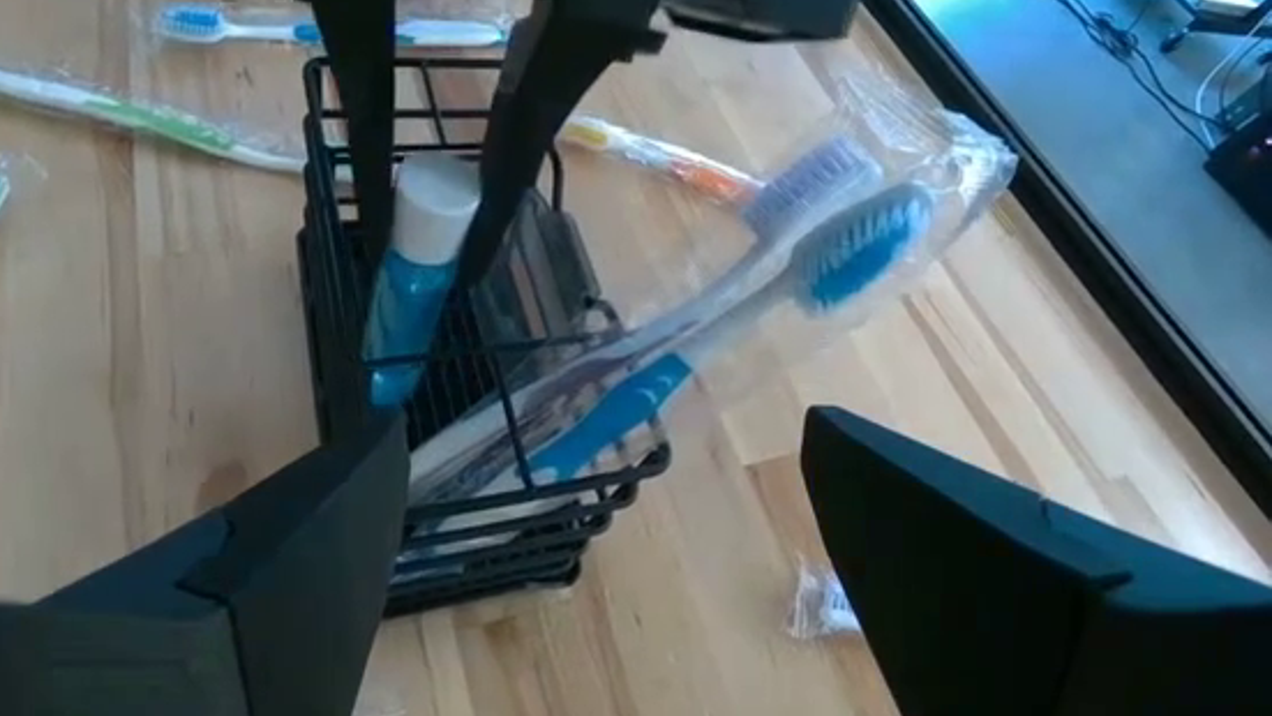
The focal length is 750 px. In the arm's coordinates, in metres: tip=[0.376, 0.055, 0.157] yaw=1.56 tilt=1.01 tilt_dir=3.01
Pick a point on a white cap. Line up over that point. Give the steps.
White cap: pixel (435, 204)
Spot straight below the gripper: (478, 664)
Offset right in the image ≈ -0.031 m
Offset up in the image ≈ 0.079 m
Image right, in the arm's axes = (cos(yaw), sin(yaw)) = (cos(1.56), sin(1.56)) = (0.011, 1.000)
Image up, in the arm's axes = (-sin(yaw), cos(yaw)) = (-1.000, 0.011)
Move = offset right × image right + offset up × image up = -0.031 × (0.011, 1.000) + 0.079 × (-1.000, 0.011) = (-0.079, -0.030) m
Goal = tip + move = (0.376, 0.055) + (-0.079, -0.030) = (0.297, 0.025) m
Distance to move = √((-0.079)² + (-0.030)²) = 0.085 m
Lined up before moving (within 0.02 m)? 0.085 ≥ 0.02, so no
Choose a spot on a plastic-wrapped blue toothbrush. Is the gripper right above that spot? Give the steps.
Plastic-wrapped blue toothbrush: pixel (811, 239)
Spot straight below the gripper: (478, 664)
Offset right in the image ≈ 0.043 m
Offset up in the image ≈ 0.050 m
Image right, in the arm's axes = (cos(yaw), sin(yaw)) = (cos(1.56), sin(1.56)) = (0.011, 1.000)
Image up, in the arm's axes = (-sin(yaw), cos(yaw)) = (-1.000, 0.011)
Move = offset right × image right + offset up × image up = 0.043 × (0.011, 1.000) + 0.050 × (-1.000, 0.011) = (-0.050, 0.044) m
Goal = tip + move = (0.376, 0.055) + (-0.050, 0.044) = (0.326, 0.099) m
Distance to move = √((-0.050)² + 0.044²) = 0.067 m
Lined up (within 0.02 m)? 0.067 ≥ 0.02, so no
